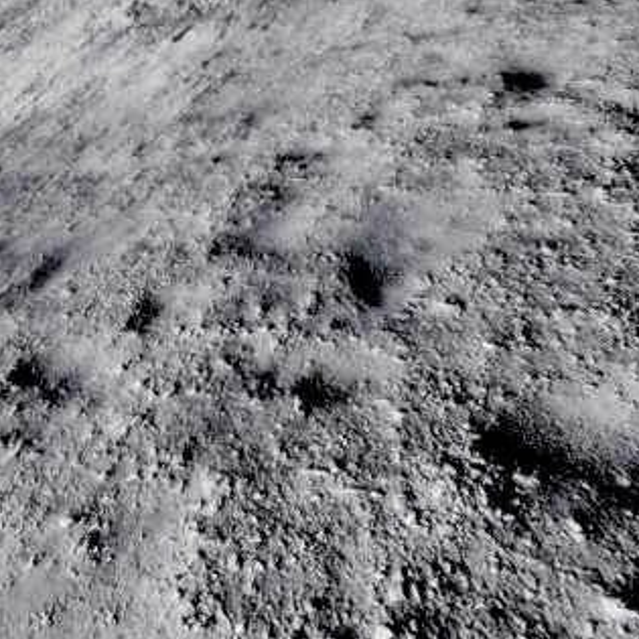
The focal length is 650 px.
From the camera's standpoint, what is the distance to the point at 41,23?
29287 millimetres

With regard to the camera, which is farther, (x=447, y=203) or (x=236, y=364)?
(x=447, y=203)

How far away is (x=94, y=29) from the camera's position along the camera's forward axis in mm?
24227

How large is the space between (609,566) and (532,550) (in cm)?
30

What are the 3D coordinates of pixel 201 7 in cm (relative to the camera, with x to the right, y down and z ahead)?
(-347, -933, 2062)

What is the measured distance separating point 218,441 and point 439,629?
1.85 metres

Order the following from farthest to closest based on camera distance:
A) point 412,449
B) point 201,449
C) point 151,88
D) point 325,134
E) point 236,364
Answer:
point 151,88 > point 325,134 > point 236,364 > point 201,449 > point 412,449

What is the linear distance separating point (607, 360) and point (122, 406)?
311cm

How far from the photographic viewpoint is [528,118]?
262 inches

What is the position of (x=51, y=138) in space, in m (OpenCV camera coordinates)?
(-5.32, -3.55, 13.67)

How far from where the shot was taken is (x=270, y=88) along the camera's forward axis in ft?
36.6

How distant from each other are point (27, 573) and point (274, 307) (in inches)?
95.9

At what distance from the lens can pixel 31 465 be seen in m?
4.25

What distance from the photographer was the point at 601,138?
225 inches

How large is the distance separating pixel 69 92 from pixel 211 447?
16207 mm

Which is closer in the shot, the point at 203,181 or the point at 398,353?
the point at 398,353

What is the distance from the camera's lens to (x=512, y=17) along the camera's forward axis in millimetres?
9870

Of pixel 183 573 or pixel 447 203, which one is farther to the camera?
pixel 447 203

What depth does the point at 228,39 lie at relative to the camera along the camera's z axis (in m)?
15.8

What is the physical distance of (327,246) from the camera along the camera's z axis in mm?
5594

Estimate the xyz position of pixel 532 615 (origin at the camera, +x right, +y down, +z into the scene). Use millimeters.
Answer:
(798, 1109, 2302)

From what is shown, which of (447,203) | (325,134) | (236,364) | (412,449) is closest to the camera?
(412,449)

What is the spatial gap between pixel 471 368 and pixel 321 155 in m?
4.75
